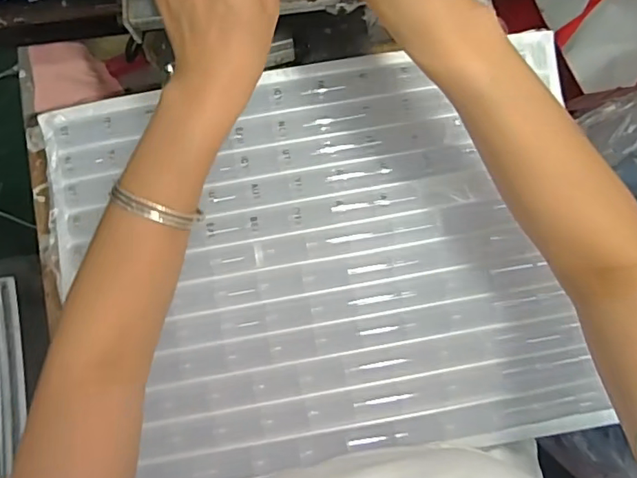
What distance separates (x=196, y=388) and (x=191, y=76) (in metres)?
0.26

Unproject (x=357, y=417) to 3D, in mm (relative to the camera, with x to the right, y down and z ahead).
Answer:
(30, 141, 446)

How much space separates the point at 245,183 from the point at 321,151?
7.3 cm

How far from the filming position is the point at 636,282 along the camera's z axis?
0.30 meters

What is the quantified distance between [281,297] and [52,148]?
0.24m

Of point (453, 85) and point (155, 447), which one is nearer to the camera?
point (453, 85)

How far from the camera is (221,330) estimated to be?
44.7 centimetres

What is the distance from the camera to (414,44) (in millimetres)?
287

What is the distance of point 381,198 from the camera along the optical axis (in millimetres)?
445

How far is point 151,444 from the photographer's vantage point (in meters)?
0.43

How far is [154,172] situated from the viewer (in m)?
0.31

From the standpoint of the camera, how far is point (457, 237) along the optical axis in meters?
0.45

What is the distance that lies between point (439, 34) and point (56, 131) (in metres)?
0.33

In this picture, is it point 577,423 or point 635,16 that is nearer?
point 577,423

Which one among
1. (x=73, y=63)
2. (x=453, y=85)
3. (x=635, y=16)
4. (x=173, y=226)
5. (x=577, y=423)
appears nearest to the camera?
(x=453, y=85)

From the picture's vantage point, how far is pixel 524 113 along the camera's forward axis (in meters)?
0.30

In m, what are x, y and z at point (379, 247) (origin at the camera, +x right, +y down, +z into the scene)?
(0.051, 0.005, 0.454)

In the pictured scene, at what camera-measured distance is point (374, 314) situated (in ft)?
1.48

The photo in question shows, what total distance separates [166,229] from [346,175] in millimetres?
186

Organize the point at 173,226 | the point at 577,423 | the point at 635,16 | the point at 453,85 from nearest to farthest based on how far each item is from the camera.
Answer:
the point at 453,85, the point at 173,226, the point at 577,423, the point at 635,16

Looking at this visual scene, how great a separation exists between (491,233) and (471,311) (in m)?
0.07

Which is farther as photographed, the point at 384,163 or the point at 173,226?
the point at 384,163

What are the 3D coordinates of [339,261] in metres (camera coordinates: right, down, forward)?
(0.017, 0.017, 0.450)
